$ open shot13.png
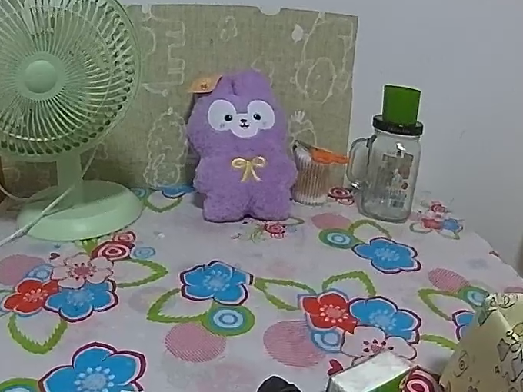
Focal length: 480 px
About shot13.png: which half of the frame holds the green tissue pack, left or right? right
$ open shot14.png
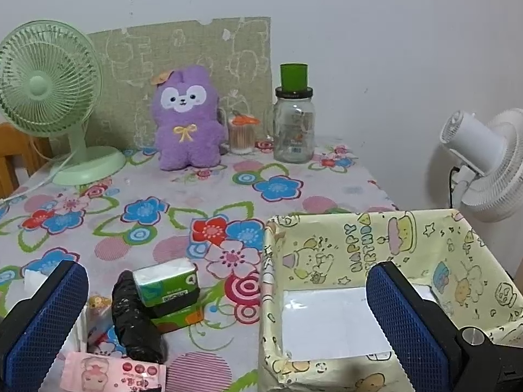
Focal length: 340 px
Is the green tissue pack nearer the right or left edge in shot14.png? left
